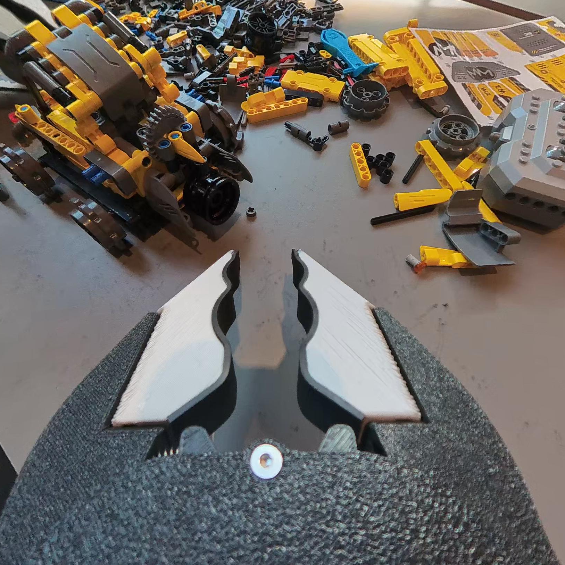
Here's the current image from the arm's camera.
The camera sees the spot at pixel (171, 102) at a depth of 165 mm.
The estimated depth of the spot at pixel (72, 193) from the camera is 209 mm.
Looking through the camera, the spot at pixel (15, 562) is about 41 mm away.
